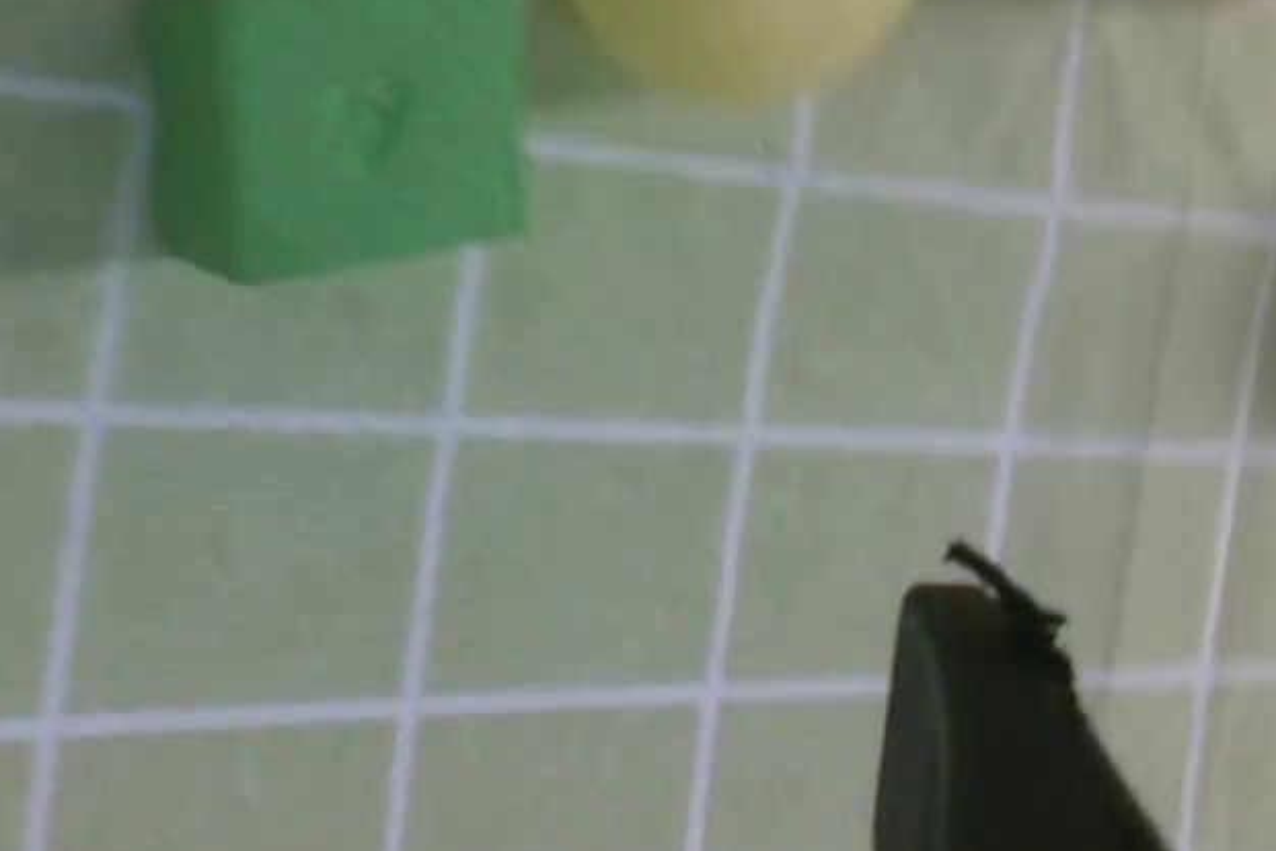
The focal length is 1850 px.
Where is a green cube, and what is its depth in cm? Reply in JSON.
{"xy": [335, 75], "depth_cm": 20.3}
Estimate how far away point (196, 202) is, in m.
0.214
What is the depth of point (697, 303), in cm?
26.2
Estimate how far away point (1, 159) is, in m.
0.221
